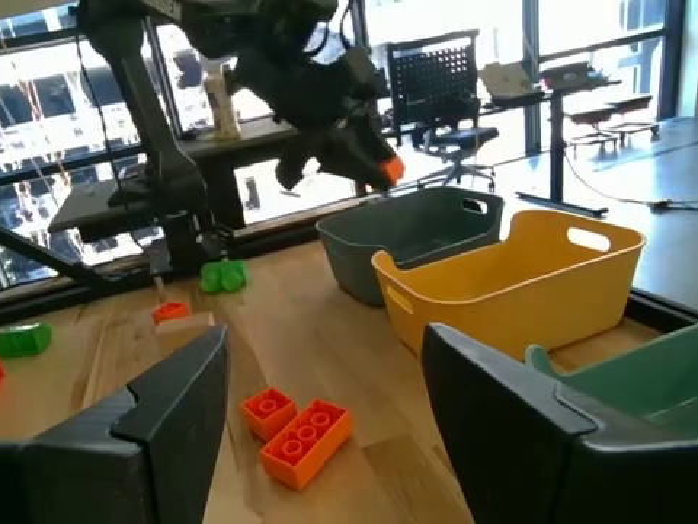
Of the long red-orange block seen at (295, 456) and the smaller red-orange block seen at (269, 409), which one is farther from the camera?
A: the smaller red-orange block
B: the long red-orange block
Answer: A
Estimate the true distance between the teal bin seen at (671, 383) and the orange bin seen at (534, 290).
A: 18.4 centimetres
B: 10.0 centimetres
Answer: B
will need to grip the long red-orange block seen at (295, 456), how wide is it
A: 0.8 centimetres
B: 1.7 centimetres
C: 0.4 centimetres
D: 3.7 centimetres
Answer: D
What would the long red-orange block seen at (295, 456) measure tip to tip?
A: 4.6 centimetres
B: 6.8 centimetres
C: 10.1 centimetres
D: 3.1 centimetres
Answer: B
